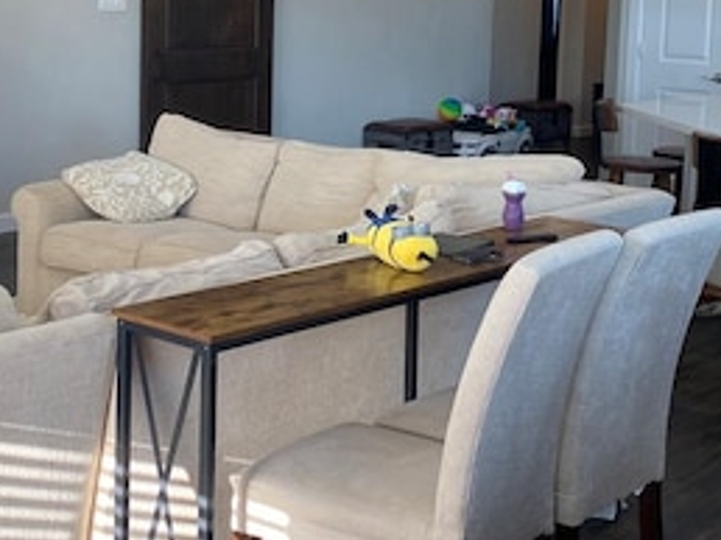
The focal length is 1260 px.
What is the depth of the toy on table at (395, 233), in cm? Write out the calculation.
Opposite edges: (360, 219), (438, 257)
Real span ≈ 20.3 cm
Span in pixels = √((438 − 360)² + (257 − 219)²) = 87 px
Depth = focal length × real span / span in pixels = 1260 × 20.3 / 87 = 294.0 cm
